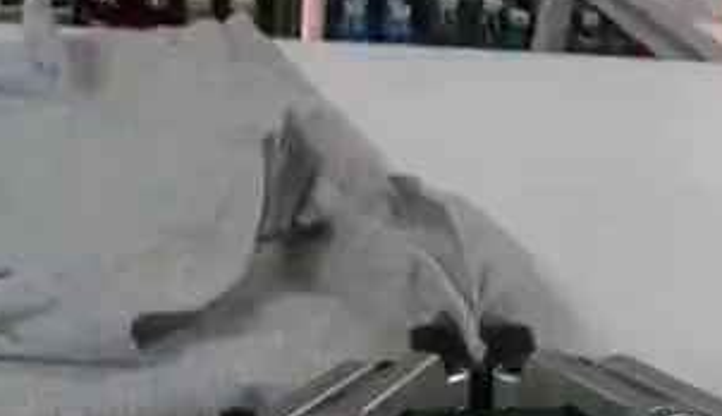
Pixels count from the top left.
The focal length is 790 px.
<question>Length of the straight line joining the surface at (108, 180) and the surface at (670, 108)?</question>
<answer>about 14.9 in</answer>
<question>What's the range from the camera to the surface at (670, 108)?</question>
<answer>about 21.5 in</answer>
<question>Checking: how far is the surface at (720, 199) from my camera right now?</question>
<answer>about 17.3 in</answer>
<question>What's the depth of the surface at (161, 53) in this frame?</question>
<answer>about 20.1 in</answer>
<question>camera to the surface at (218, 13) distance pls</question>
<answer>about 53.2 in</answer>
